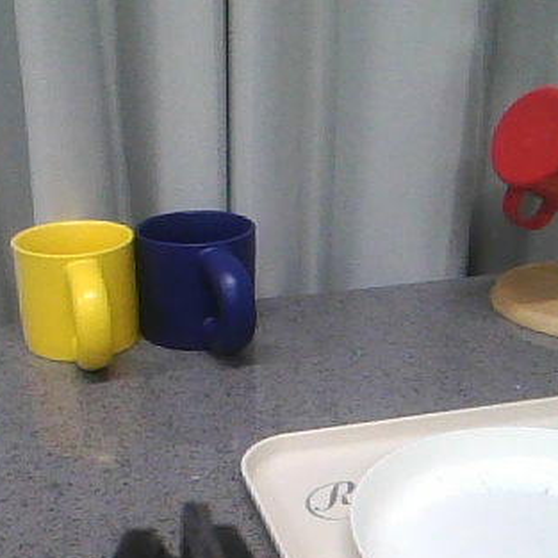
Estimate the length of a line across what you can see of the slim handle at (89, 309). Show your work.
True size ≈ 7.3 cm
Opposite edges: (84, 259), (96, 367)
Size in the image = √((96 - 84)² + (367 - 259)²) = 109 px
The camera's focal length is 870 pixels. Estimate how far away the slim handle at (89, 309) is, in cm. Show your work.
Depth = focal length × true size / size in the image = 870 × 7.3 / 109 = 58.3 cm
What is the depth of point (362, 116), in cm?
68.2
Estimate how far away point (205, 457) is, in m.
0.502
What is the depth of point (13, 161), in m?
0.671
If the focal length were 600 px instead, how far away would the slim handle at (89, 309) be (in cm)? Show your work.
Depth = focal length × true size / size in the image = 600 × 7.3 / 109 = 40.2 cm
